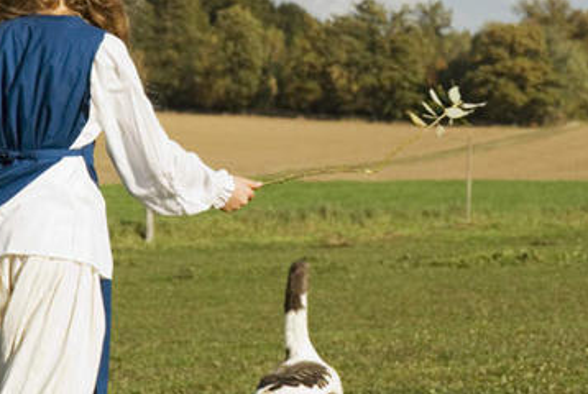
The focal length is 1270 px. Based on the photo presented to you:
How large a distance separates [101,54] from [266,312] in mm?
14568

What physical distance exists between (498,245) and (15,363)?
26308 millimetres

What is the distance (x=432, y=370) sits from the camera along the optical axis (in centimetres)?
1261

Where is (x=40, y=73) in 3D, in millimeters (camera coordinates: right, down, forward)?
(-913, -447, 4568)

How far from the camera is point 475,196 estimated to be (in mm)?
53115

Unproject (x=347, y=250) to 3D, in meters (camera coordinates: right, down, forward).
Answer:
(1.26, 1.25, 29.86)

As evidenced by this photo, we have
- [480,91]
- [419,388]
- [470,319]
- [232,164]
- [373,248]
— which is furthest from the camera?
[480,91]

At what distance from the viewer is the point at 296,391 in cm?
686

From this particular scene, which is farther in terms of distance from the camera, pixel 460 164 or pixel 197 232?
pixel 460 164

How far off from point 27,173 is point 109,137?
0.33 meters

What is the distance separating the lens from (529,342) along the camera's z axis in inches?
577

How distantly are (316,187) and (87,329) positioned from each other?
5160 centimetres

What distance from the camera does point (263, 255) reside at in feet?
94.4

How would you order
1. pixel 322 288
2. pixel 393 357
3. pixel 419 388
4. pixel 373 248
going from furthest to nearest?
pixel 373 248 > pixel 322 288 > pixel 393 357 > pixel 419 388

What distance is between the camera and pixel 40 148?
4.61 metres

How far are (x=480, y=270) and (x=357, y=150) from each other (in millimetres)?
48170

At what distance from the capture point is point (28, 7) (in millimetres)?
4766

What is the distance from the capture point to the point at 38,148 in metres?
4.61

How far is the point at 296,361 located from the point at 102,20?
307cm

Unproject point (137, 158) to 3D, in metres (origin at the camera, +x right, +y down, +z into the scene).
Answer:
(-0.58, -0.14, 4.71)

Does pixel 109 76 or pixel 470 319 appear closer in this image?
pixel 109 76

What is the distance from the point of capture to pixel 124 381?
12522mm

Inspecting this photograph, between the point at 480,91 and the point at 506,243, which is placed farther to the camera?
the point at 480,91
